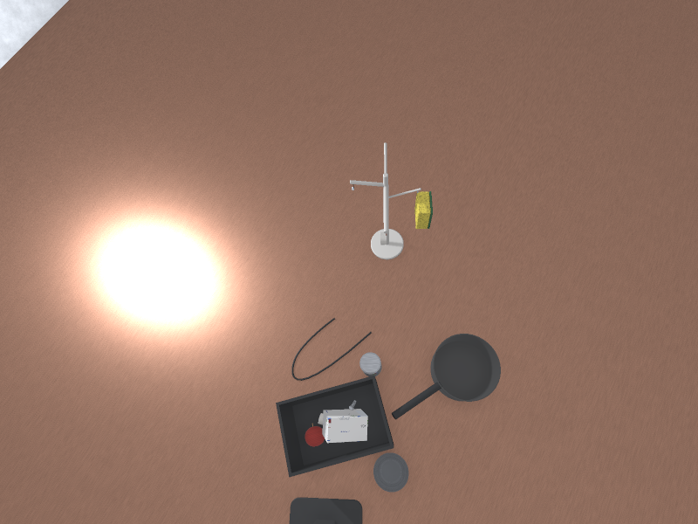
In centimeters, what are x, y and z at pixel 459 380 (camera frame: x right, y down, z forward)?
(35.9, 38.5, 130.5)

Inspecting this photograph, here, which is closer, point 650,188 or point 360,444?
point 360,444

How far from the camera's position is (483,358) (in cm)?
132.1

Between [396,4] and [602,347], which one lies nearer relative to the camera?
[602,347]

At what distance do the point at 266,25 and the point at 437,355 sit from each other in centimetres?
174.1

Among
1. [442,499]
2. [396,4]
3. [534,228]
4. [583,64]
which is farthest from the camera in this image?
[396,4]

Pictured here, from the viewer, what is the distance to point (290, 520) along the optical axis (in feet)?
3.958

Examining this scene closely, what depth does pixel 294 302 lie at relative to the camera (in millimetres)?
1456

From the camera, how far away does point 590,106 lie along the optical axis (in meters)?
1.625

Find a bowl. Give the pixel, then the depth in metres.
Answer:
[391, 472], 1.231 metres

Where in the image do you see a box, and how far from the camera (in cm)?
(345, 425), 118.7 cm

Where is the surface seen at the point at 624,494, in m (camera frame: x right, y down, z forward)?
(0.794, 0.671, 1.157)

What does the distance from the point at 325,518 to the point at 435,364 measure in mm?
573

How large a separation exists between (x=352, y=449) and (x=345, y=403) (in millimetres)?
137

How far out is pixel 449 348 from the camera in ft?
4.403

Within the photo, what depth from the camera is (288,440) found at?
3.825 feet

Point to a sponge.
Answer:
(423,210)

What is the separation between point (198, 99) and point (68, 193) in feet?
2.284

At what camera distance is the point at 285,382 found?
1.359m

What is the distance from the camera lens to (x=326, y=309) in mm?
1435
